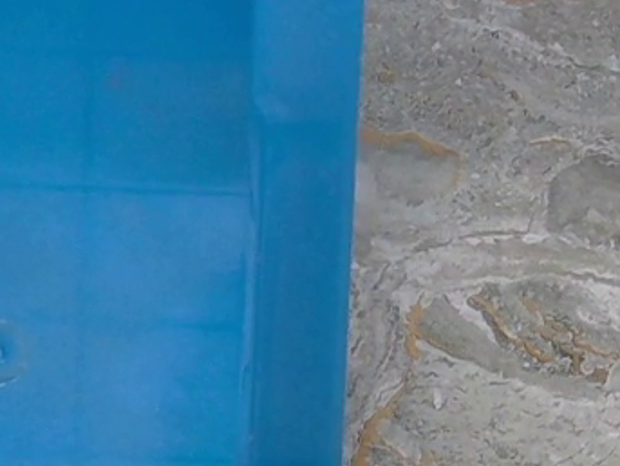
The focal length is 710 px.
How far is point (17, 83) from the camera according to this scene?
0.568 feet

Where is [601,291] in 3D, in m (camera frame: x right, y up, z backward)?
(0.075, -0.015, -0.185)

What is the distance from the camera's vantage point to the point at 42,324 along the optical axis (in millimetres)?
169

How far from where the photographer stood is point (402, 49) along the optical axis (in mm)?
186

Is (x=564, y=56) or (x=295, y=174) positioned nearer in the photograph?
(x=295, y=174)

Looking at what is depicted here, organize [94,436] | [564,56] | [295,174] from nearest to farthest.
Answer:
1. [295,174]
2. [94,436]
3. [564,56]

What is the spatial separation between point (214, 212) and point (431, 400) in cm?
7.3

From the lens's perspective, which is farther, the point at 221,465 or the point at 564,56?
the point at 564,56

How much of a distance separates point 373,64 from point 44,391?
0.383ft

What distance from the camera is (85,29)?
0.175m

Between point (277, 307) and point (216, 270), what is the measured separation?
10.9cm

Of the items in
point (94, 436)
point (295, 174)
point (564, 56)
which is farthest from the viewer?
point (564, 56)

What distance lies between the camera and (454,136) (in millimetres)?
186

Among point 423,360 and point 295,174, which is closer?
point 295,174

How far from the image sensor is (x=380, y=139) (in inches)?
7.26

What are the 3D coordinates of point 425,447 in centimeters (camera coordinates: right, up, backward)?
(3.0, -5.5, -17.9)

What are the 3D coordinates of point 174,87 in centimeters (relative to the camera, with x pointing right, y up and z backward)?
(-3.3, 3.5, -17.5)

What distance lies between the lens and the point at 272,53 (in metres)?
0.066

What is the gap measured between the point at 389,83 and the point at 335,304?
129mm

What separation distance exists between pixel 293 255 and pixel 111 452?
0.125 metres

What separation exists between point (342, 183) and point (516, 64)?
137 mm

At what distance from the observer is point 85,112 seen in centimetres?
17.4

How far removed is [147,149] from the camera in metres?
0.174
